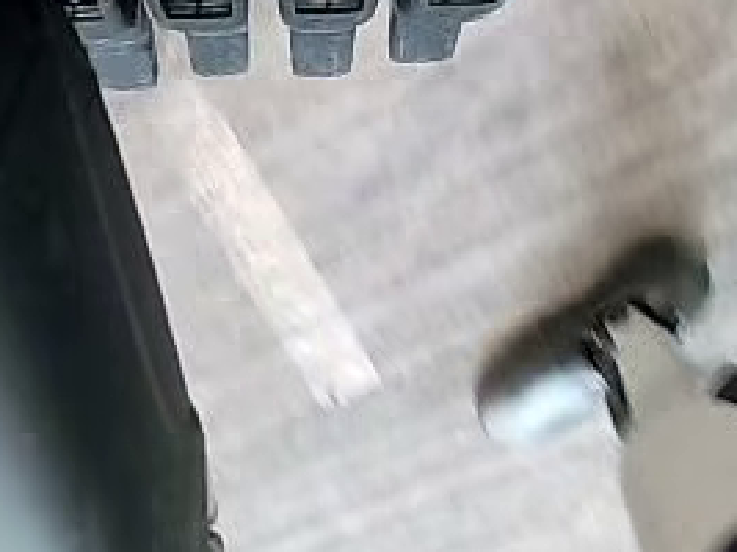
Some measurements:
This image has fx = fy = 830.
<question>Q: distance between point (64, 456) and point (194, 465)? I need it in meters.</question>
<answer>Estimated: 0.030 m.</answer>
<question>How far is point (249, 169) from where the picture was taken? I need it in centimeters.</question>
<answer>64.0 cm.</answer>
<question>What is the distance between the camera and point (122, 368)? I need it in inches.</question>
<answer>Roughly 2.6 in.</answer>
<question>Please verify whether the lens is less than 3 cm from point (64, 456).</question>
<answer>no</answer>
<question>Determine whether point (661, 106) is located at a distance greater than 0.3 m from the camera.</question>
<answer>yes</answer>
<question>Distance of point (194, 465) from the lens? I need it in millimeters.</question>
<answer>The camera is 89 mm from point (194, 465).</answer>
